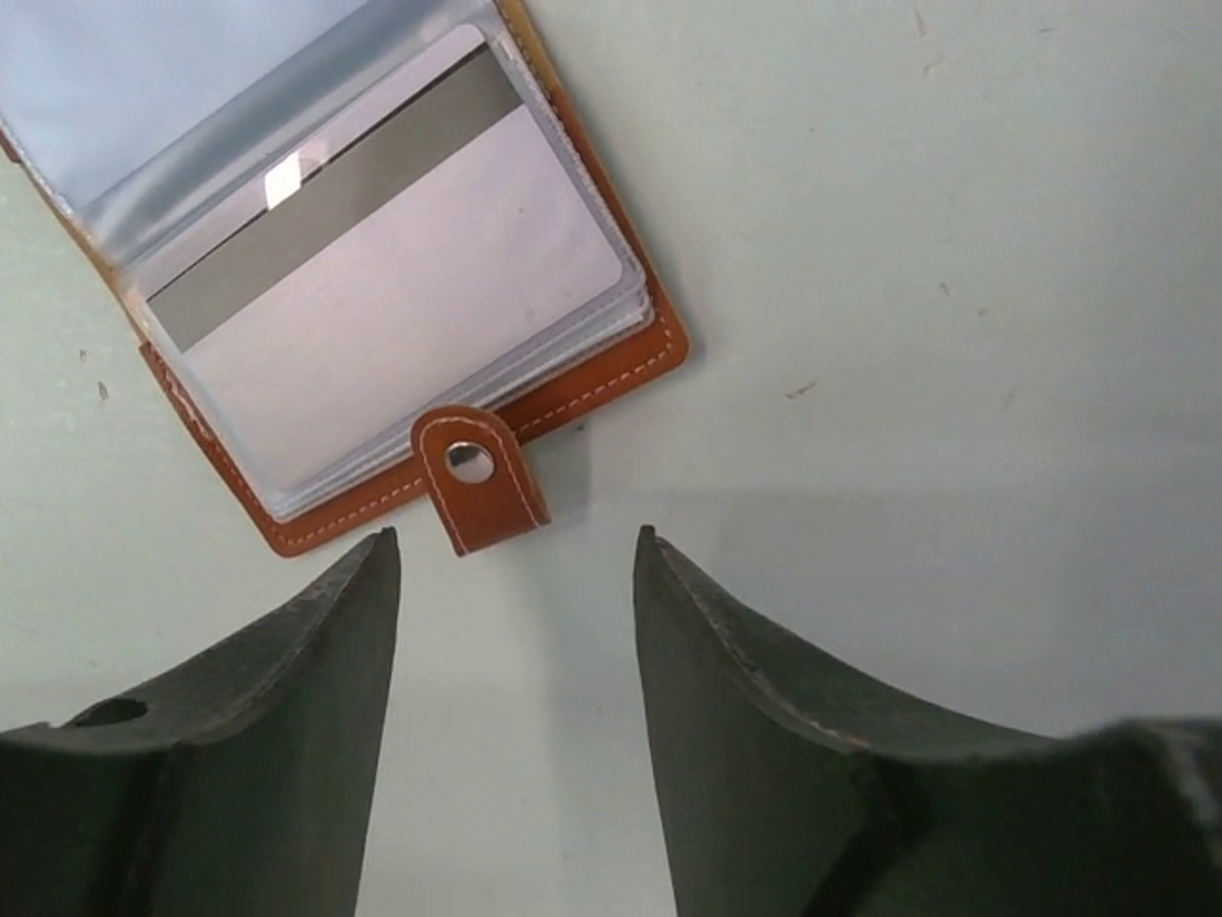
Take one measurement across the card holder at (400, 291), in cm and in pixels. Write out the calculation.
True size ≈ 9.9 cm
Edge pixels: (133, 323), (546, 58)
Apparent size = sqrt((546 - 133)^2 + (323 - 58)^2) = 491 px
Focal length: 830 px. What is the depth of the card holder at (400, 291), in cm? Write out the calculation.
Depth = focal length * true size / apparent size = 830 * 9.9 / 491 = 16.7 cm
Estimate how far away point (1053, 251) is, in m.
0.157
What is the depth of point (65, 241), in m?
0.178
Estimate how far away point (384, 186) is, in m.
0.155
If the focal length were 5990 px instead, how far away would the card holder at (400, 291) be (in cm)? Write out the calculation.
Depth = focal length * true size / apparent size = 5990 * 9.9 / 491 = 120.8 cm
